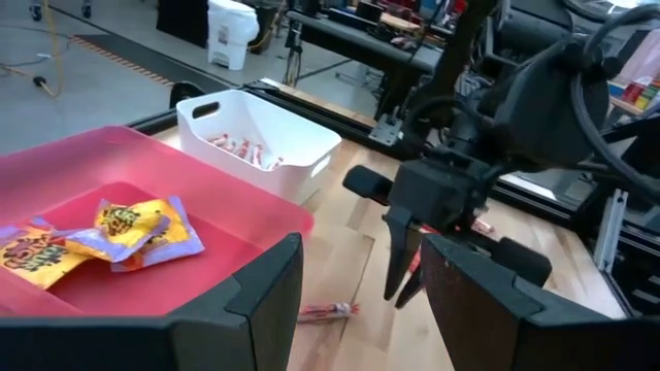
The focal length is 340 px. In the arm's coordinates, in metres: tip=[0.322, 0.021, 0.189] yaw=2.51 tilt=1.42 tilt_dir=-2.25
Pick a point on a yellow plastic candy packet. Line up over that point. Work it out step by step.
Yellow plastic candy packet: at (39, 261)
Going straight down, the gripper lands: below the picture
Error right in the picture ≈ -0.200 m
Error up in the picture ≈ 0.114 m
Picture right, in the arm's axes = (cos(yaw), sin(yaw)) = (cos(2.51), sin(2.51)) = (-0.807, 0.590)
Picture up, in the arm's axes = (-sin(yaw), cos(yaw)) = (-0.590, -0.807)
Move = error right · picture right + error up · picture up = -0.200 · (-0.807, 0.590) + 0.114 · (-0.590, -0.807) = (0.094, -0.210) m
New position = tip + move = (0.322, 0.021) + (0.094, -0.210) = (0.416, -0.189) m
Length of the move = √(0.094² + (-0.210)²) = 0.230 m
Lined up to begin with (within 0.02 m)? 0.230 ≥ 0.02, so no
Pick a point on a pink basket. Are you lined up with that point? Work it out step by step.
Pink basket: at (108, 164)
Going straight down, the gripper lands: below the picture
Error right in the picture ≈ -0.226 m
Error up in the picture ≈ 0.251 m
Picture right, in the arm's axes = (cos(yaw), sin(yaw)) = (cos(2.51), sin(2.51)) = (-0.807, 0.590)
Picture up, in the arm's axes = (-sin(yaw), cos(yaw)) = (-0.590, -0.807)
Move = error right · picture right + error up · picture up = -0.226 · (-0.807, 0.590) + 0.251 · (-0.590, -0.807) = (0.034, -0.336) m
New position = tip + move = (0.322, 0.021) + (0.034, -0.336) = (0.356, -0.315) m
Length of the move = √(0.034² + (-0.336)²) = 0.338 m
Lined up (within 0.02 m)? 0.338 ≥ 0.02, so no
